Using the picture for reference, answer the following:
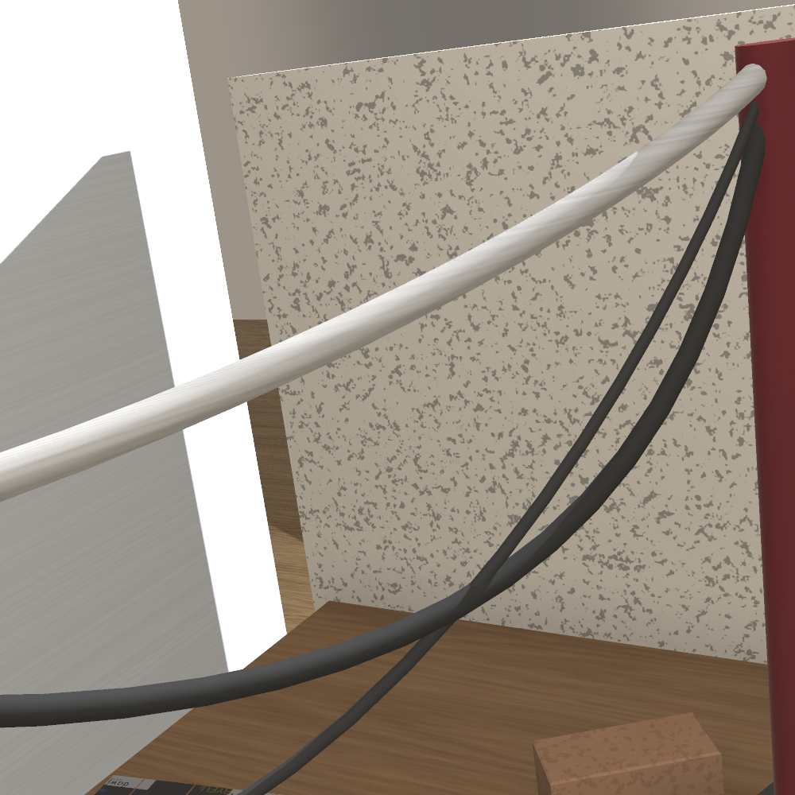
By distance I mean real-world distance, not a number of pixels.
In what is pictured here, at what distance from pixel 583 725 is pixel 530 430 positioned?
147 mm

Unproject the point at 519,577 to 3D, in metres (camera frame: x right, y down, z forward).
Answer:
(0.030, 0.045, 0.307)

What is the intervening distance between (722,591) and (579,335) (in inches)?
5.57

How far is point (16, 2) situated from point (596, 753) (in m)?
0.429

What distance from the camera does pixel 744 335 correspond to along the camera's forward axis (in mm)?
551

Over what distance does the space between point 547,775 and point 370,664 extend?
18.0cm

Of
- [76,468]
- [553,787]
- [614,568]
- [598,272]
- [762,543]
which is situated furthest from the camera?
[614,568]

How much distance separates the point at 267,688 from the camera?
261mm

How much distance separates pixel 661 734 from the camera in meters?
0.499

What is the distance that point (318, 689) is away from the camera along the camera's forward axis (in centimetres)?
62.9

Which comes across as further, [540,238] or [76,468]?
[540,238]

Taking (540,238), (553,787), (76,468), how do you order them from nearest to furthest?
(76,468) < (540,238) < (553,787)

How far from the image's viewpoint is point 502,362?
61.9cm

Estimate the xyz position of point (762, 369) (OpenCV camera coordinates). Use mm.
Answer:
(110, -9, 372)

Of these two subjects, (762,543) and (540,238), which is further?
(762,543)

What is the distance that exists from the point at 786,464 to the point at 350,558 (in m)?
0.372

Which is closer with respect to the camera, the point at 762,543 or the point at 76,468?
the point at 76,468

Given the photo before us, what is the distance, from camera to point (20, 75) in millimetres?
585

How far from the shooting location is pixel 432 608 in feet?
0.958

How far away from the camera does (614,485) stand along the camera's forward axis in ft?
1.071

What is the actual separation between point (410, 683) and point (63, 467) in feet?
1.399

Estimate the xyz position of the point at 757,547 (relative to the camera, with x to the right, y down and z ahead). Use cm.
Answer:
(16.9, 7.1, 57.9)

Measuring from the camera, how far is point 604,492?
32.4cm
